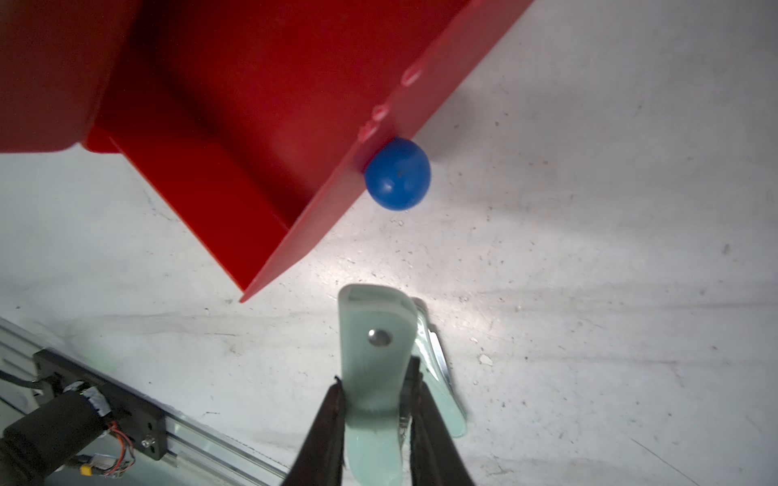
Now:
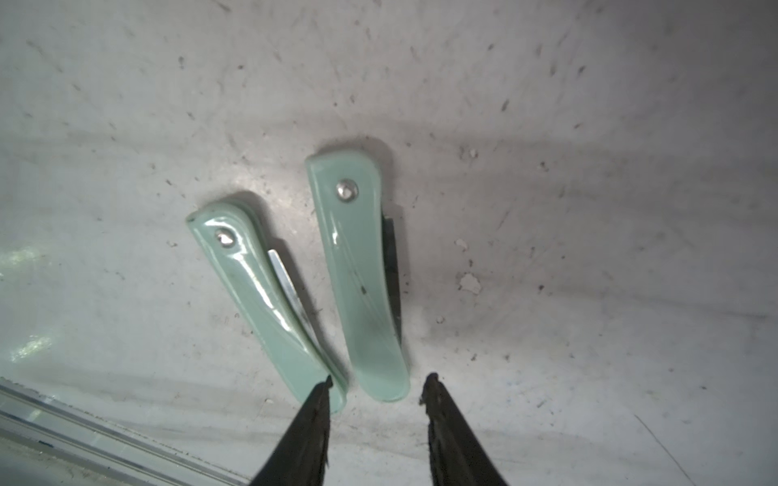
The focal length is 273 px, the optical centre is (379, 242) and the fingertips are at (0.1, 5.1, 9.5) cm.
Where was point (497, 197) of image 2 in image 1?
[484, 315]
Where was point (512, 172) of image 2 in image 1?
[487, 304]
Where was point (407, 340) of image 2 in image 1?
[460, 396]
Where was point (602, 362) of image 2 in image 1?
[587, 401]
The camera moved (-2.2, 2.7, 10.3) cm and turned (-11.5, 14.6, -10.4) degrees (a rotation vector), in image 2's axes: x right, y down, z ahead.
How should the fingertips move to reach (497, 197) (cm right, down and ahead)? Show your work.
Same point in image 1: (484, 315)
Lens distortion: small
With the camera's turn undone = (484, 315) rotated by (11.5, -14.6, 10.4) degrees = (399, 266)
Disparity in x = 399 - 497 = -98 px
Pixels from centre = 399 - 379 = 20 px
Depth = (focal length * move right - pixels from centre * move ahead) / disparity = (273 * (-2.2) - 20 * 10.3) / (-98) = (-600.6 - 206) / (-98) = -806.6 / (-98) = 8.2 cm
Right of the camera = (x - centre x) * depth / focal length = (497 - 379) * 8.2 / 273 = 3.5 cm
Down from the camera = (y - centre y) * depth / focal length = (197 - 242) * 8.2 / 273 = -1.4 cm
Offset = (right, down, depth) - fingertips = (3.5, -1.4, 8.2) - (0.1, 5.1, 9.5) = (3.4, -6.5, -1.3) cm
Between the fingers? no
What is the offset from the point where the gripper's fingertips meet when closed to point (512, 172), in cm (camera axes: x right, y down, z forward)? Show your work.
Same point in image 1: (487, 304)
Lens distortion: small
With the camera's turn undone = (487, 304) rotated by (11.5, -14.6, 10.4) degrees = (404, 257)
Disparity in x = 404 - 512 = -108 px
Pixels from centre = 404 - 379 = 25 px
Depth = (focal length * move right - pixels from centre * move ahead) / disparity = (273 * (-2.2) - 25 * 10.3) / (-108) = (-600.6 - 257.5) / (-108) = -858.1 / (-108) = 7.9 cm
Right of the camera = (x - centre x) * depth / focal length = (512 - 379) * 7.9 / 273 = 3.8 cm
Down from the camera = (y - centre y) * depth / focal length = (172 - 242) * 7.9 / 273 = -2.0 cm
Offset = (right, down, depth) - fingertips = (3.8, -2.0, 7.9) - (0.1, 5.1, 9.5) = (3.7, -7.1, -1.6) cm
Between the fingers? no
